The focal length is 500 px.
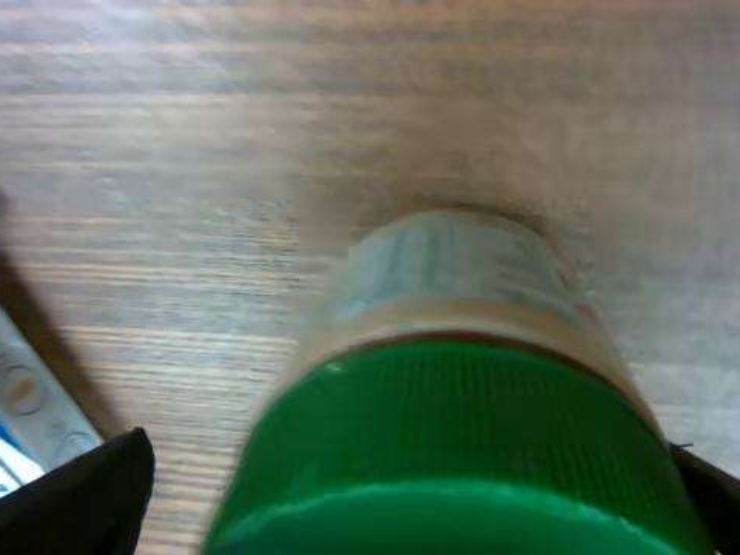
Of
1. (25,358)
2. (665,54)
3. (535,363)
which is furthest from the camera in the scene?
(25,358)

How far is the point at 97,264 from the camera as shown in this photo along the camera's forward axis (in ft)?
0.470

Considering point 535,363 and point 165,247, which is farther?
point 165,247

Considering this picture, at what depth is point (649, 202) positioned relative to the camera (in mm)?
113

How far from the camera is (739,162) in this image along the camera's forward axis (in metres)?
0.106

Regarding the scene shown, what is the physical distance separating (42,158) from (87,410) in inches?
3.26

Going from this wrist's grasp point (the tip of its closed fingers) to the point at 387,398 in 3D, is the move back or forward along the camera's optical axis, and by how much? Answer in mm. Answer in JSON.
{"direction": "back", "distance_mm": 32}

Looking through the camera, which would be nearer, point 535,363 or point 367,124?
point 535,363

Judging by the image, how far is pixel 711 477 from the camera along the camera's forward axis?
7.1cm

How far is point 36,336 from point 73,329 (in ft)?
0.044

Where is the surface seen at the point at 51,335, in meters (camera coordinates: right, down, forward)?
(-0.097, 0.018, 0.156)

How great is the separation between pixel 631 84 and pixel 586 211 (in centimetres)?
2.9

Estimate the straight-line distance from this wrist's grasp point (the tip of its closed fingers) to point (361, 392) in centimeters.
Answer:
3.6

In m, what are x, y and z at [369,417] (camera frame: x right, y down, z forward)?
(0.000, 0.017, 0.060)

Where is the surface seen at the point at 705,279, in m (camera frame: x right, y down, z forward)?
(0.082, 0.001, 0.118)

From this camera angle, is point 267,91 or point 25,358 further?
point 25,358

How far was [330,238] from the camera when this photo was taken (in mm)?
129

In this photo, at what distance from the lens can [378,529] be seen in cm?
5.3

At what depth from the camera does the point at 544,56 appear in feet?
0.341

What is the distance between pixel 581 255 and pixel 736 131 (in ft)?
0.135

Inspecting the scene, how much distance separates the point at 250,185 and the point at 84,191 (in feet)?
0.151

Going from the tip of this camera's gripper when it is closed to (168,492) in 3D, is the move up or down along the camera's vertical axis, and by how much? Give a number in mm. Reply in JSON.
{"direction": "down", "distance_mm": 41}

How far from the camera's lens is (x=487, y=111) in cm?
11.0

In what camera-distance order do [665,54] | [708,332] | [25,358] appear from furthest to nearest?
[25,358], [708,332], [665,54]

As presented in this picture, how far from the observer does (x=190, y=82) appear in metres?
0.118

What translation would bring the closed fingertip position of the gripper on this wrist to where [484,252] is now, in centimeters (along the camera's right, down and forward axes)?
(1.8, -3.9, 0.3)

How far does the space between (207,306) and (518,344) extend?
99 mm
